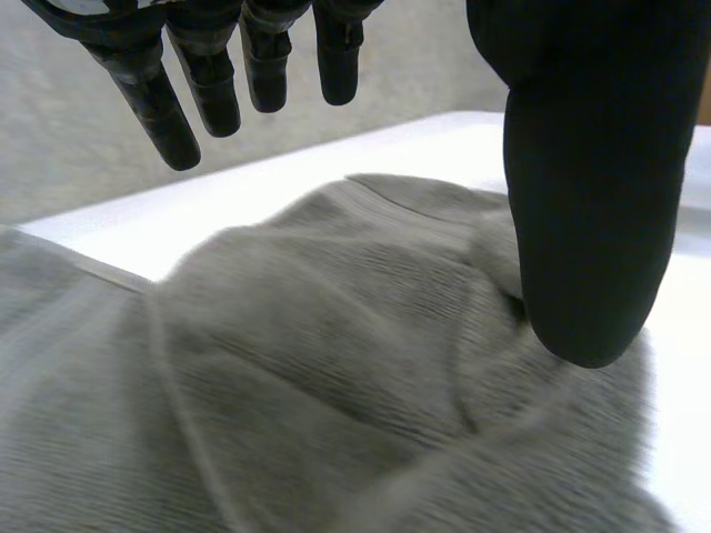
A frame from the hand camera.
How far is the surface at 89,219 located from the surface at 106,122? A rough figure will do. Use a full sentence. The surface at 89,219 and the surface at 106,122 are 15 centimetres apart.
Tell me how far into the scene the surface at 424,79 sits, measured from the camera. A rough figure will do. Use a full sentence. Measured from the camera, the surface at 424,79 is 90 centimetres away.
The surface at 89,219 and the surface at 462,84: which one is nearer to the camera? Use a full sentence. Looking at the surface at 89,219 and the surface at 462,84, what sits nearer the lens is the surface at 89,219.
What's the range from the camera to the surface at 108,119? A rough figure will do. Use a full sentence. The depth of the surface at 108,119 is 62 centimetres.
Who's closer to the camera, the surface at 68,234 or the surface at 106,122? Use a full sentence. When the surface at 68,234 and the surface at 106,122 are compared by distance to the camera, the closer is the surface at 68,234.
